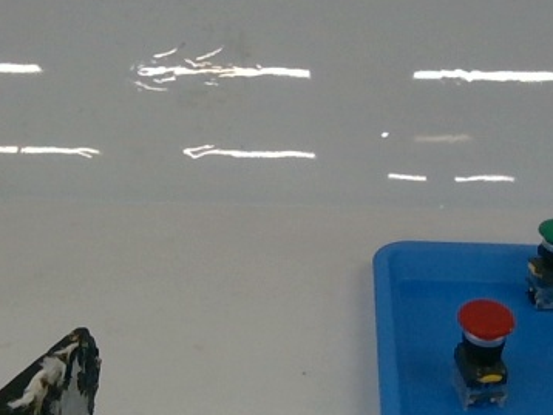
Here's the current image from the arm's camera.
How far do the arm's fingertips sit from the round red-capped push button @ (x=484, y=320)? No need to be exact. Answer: 14 inches.
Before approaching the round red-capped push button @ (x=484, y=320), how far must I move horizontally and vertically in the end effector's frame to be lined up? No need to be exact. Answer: Right: 5 inches, down: 8 inches.
